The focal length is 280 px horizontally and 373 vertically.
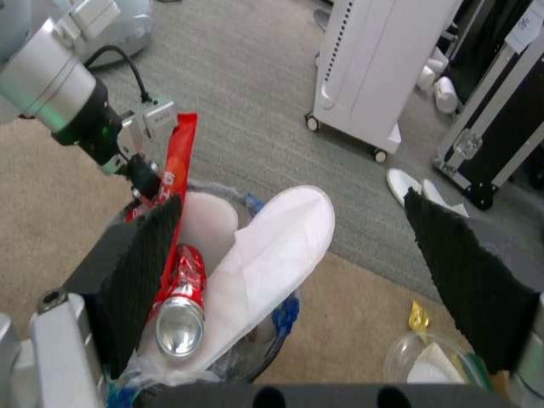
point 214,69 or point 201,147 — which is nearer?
point 201,147

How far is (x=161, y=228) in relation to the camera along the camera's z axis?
0.347ft

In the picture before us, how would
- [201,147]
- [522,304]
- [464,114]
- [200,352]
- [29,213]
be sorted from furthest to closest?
[464,114], [201,147], [29,213], [200,352], [522,304]

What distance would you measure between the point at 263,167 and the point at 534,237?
1.117m

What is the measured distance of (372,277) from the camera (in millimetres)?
752

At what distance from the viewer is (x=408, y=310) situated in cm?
72.0

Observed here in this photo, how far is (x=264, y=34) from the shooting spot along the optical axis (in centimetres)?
148.0

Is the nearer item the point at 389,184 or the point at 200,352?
the point at 200,352

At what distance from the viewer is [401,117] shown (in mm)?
1379

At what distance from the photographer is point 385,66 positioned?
0.897 metres

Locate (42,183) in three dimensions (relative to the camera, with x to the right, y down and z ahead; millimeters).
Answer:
(-523, -34, 629)

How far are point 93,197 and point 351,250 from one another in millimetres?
670

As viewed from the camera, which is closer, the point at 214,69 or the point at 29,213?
the point at 29,213

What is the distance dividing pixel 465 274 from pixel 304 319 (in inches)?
22.43

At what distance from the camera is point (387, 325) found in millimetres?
676

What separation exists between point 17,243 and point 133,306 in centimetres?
65.1

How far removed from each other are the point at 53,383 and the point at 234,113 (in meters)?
0.992

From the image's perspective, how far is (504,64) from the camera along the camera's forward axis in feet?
3.047

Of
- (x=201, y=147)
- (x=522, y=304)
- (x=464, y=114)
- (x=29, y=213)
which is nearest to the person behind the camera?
(x=522, y=304)

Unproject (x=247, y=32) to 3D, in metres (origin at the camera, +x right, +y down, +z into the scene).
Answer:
(-0.125, -0.671, 1.437)

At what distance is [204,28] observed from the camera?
1.326m

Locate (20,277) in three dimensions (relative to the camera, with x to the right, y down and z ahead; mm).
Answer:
(-467, 104, 513)

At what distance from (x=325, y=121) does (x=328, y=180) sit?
190 mm
